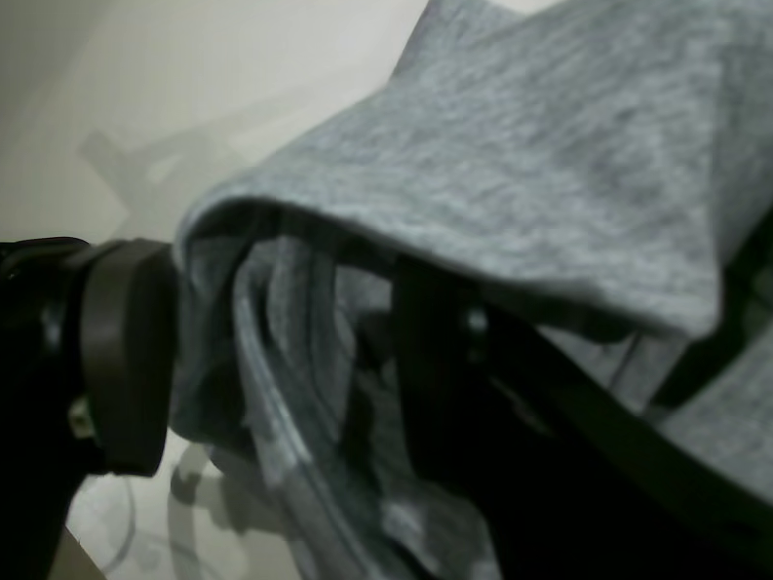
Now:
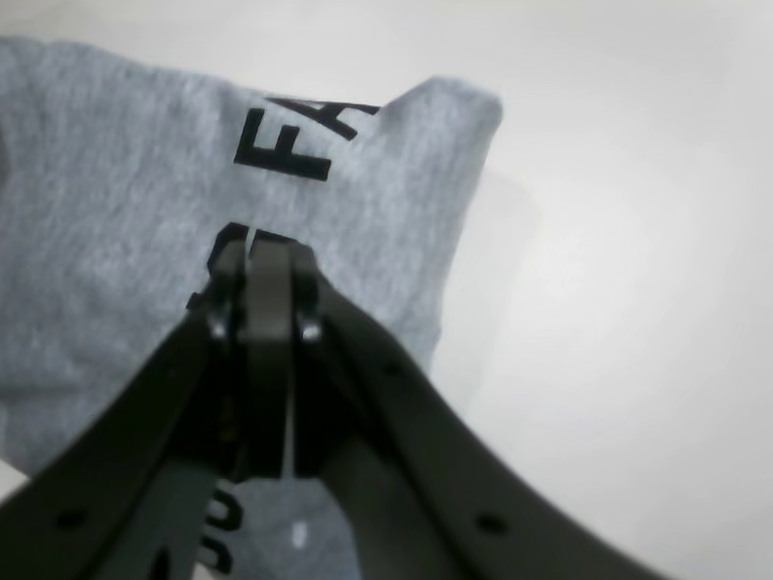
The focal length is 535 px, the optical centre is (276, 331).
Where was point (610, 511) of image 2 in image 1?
out of view
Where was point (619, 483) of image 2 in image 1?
out of view
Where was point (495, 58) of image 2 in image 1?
out of view
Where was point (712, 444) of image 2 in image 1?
out of view
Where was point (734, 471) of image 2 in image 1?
out of view
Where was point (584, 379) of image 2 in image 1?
out of view
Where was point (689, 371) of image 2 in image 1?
out of view
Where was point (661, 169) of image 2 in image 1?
out of view
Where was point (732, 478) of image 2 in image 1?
out of view
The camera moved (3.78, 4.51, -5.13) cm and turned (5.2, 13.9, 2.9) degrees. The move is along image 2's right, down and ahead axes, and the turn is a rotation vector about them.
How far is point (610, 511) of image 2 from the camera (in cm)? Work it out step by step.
Match in image 1: out of view, so can't triangulate
Estimated depth ≈ 18.0 cm
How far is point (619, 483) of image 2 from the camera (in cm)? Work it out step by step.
Match in image 1: out of view, so can't triangulate
Estimated depth ≈ 18.0 cm
